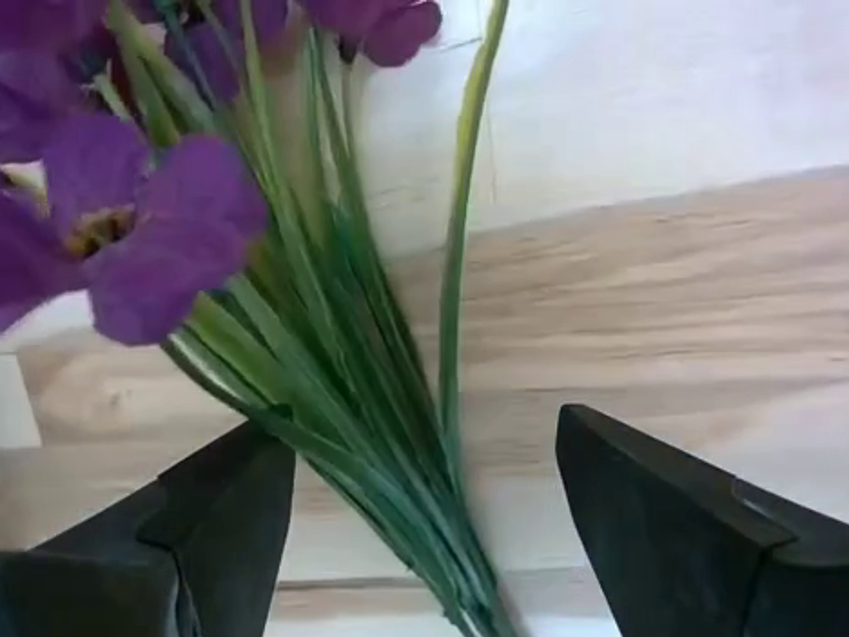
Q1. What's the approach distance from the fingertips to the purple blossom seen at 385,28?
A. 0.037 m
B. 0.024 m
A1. A

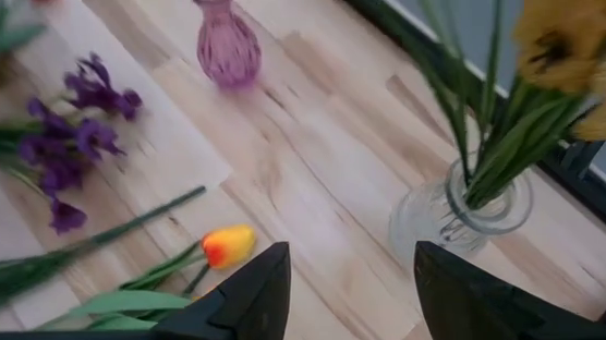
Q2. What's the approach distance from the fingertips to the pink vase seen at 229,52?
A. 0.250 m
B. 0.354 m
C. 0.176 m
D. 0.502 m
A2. A

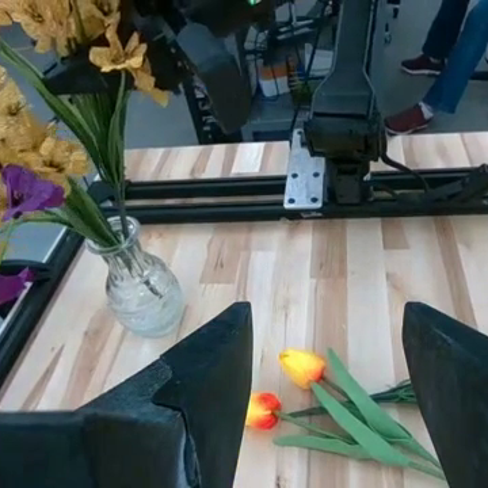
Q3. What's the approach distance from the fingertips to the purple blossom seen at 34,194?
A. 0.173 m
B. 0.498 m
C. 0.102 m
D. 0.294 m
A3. C

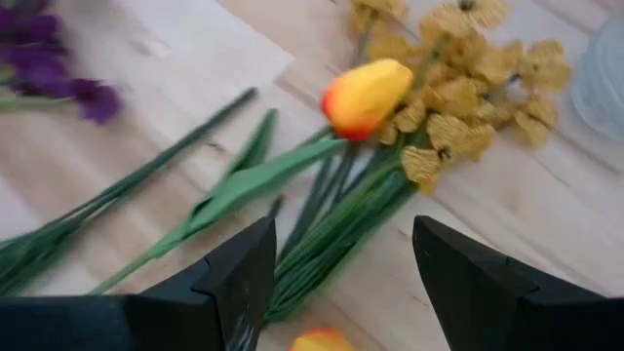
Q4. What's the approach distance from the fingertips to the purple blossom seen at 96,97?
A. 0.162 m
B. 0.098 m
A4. B

